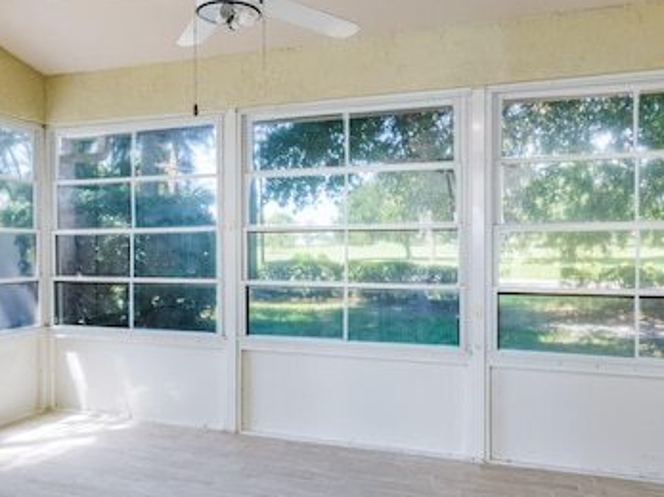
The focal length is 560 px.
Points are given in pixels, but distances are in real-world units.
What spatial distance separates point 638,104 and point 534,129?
22.8 inches

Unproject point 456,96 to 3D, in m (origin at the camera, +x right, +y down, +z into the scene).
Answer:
(0.80, -0.99, 3.65)

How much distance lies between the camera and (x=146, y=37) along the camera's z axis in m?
3.88

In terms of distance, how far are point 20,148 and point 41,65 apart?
0.68 metres

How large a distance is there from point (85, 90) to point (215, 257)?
174 centimetres

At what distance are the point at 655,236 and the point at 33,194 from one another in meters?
4.54

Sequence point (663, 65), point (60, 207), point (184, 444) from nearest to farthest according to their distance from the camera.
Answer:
point (663, 65) < point (184, 444) < point (60, 207)

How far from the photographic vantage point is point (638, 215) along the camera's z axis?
3.36 metres

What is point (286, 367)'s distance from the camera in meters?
4.04

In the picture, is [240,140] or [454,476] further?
[240,140]

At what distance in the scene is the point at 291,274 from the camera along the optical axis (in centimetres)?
406

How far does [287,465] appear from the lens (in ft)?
11.5

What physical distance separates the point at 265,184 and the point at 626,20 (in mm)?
2505

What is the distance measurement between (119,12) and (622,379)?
3.90 meters

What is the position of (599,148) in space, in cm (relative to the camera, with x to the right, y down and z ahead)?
(162, -61, 343)

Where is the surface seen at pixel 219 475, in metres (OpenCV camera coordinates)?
(-0.68, 1.36, 3.34)

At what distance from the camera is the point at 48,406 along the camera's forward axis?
15.1 ft

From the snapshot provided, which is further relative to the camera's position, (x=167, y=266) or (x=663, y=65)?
(x=167, y=266)

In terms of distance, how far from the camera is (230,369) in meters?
4.13

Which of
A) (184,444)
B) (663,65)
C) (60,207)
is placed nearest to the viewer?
(663,65)

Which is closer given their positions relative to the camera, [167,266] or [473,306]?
[473,306]

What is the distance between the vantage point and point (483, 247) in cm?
358

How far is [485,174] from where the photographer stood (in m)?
3.56
